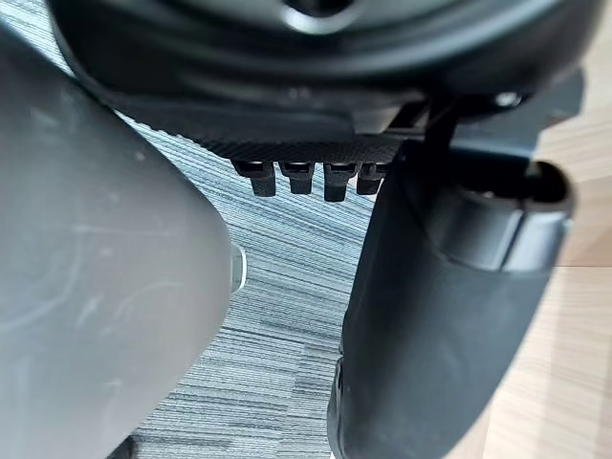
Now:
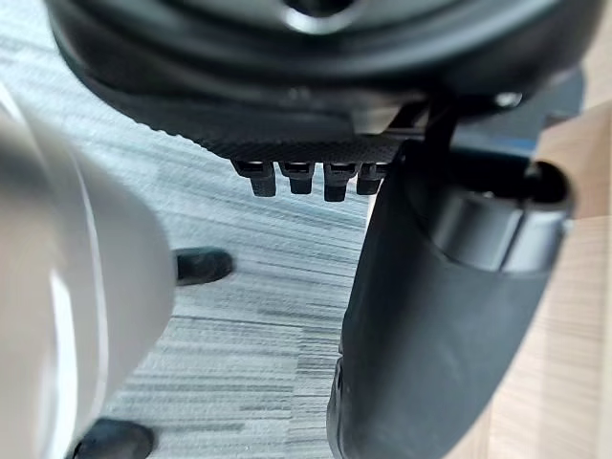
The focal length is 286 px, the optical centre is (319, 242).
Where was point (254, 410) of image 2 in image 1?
[244, 427]
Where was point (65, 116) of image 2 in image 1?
hidden
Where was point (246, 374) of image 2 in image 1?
[240, 387]
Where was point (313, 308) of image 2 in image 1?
[317, 324]
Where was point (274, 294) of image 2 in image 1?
[280, 305]
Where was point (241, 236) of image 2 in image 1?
[253, 241]
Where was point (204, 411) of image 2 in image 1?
[191, 424]
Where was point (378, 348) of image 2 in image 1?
on the gripper
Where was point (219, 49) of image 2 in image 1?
on the gripper
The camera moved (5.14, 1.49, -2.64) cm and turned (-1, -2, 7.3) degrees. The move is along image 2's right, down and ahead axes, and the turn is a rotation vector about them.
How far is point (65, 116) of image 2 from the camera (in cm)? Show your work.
Match in image 1: hidden, so can't triangulate
Depth by eye ≈ 48.7 cm
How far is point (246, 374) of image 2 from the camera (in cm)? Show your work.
Match in image 1: (240, 387)
Lens distortion: small
Without the rotation = (240, 387) rotated by (1, 2, -7.3) degrees = (270, 388)
Disparity in x = 270 - 246 = 24 px
Pixels from centre = 270 - 319 = -49 px
Depth = (focal length * move right - pixels from centre * move ahead) / disparity = (286 * 5.14 - (-49) * (-2.64)) / 24 = (1470.04 - 129.36) / 24 = 1340.68 / 24 = 55.9 cm
